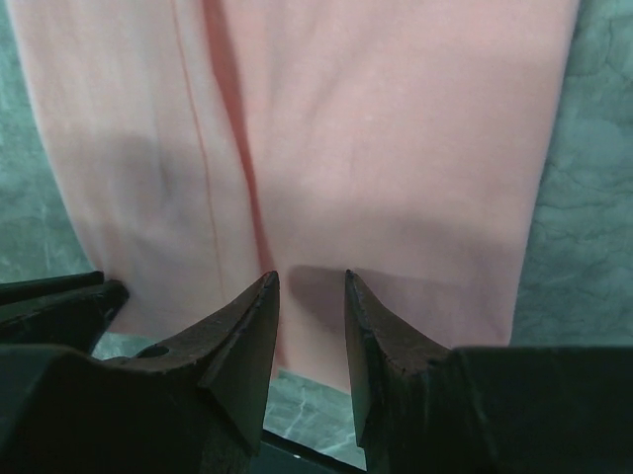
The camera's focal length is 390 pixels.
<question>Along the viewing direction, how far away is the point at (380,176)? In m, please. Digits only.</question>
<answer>0.132</answer>
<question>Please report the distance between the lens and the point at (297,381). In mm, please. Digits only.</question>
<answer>187</answer>
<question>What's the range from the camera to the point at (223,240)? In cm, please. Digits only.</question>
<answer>16.2</answer>
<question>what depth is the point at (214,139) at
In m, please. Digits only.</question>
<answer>0.147</answer>
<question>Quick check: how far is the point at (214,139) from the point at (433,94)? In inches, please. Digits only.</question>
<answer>3.2</answer>
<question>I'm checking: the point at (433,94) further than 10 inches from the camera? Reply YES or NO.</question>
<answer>NO</answer>
